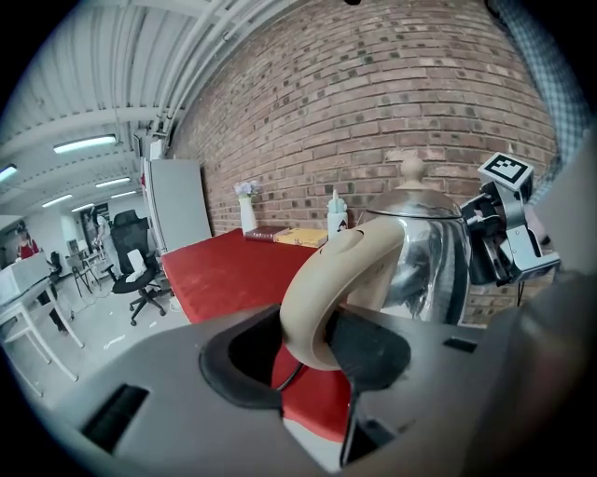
pixel (180, 149) further than 0.9 metres from cam
Yes
Need the closer of pixel (220, 263) and pixel (272, 299) to the camera.
pixel (272, 299)
What's the as-the-crow-flies distance from pixel (361, 140) to pixel (312, 202)? Measure in meters. Number only.
0.358
Next, the distance between pixel (247, 283) and pixel (180, 149). Measure in meters. Number only.
2.738
In terms of distance to the camera, which is greater: pixel (247, 283) or pixel (361, 140)?
pixel (361, 140)
how far away is pixel (258, 295) from the camera in this shot
Measure in meters. Number only.
0.307
Does pixel (312, 202) lie beyond 0.4 metres of the camera?
Yes
